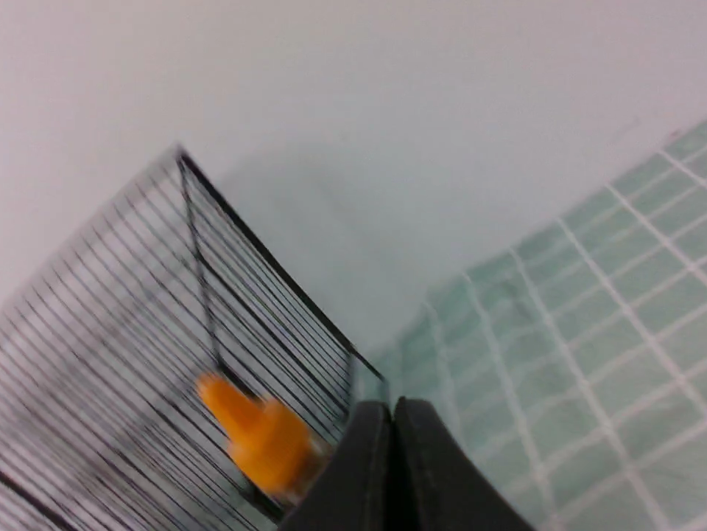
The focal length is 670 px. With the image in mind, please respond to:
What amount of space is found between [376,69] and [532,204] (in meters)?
0.168

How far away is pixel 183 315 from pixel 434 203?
0.746 feet

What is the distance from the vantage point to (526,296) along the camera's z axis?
509 mm

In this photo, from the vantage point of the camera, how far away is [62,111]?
512mm

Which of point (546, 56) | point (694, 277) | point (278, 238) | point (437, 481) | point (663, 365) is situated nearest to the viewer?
point (437, 481)

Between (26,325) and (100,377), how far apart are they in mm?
73

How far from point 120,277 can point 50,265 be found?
0.054 meters

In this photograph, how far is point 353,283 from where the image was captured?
57.3 cm

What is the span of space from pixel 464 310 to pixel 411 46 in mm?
215

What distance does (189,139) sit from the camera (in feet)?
1.717

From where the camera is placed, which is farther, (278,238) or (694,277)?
(278,238)

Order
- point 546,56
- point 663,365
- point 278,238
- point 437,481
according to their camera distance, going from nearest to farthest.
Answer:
point 437,481, point 663,365, point 546,56, point 278,238

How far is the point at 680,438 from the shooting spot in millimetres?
333

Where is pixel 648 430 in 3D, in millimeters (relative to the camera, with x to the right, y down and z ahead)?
(157, 87, 351)

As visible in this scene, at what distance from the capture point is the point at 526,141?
0.531 meters

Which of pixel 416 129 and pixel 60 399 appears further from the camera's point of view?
pixel 60 399

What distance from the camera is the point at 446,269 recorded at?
57.0 centimetres

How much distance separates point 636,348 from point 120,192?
0.387 m

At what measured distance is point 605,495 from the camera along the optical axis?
34.1 cm

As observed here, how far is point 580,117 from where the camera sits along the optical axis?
0.524 meters

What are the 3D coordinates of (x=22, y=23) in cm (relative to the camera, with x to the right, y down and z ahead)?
(-23.7, -17.3, 49.0)

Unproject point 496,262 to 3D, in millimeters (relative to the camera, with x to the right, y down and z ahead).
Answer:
(123, -2, 570)

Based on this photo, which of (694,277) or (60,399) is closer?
(694,277)
